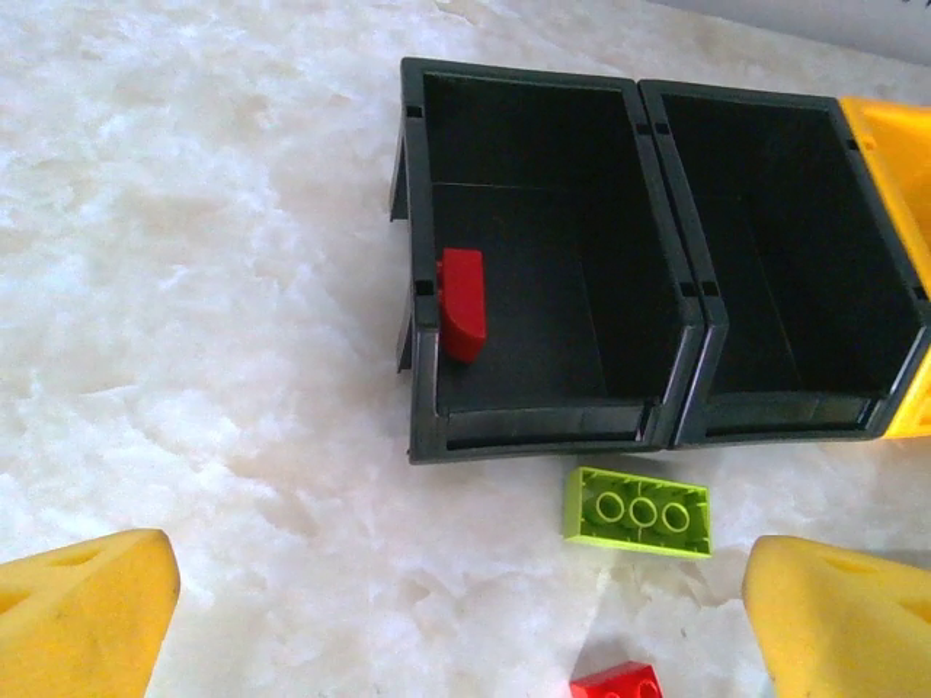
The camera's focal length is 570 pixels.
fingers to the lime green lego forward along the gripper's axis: 0.135m
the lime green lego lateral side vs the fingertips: Right
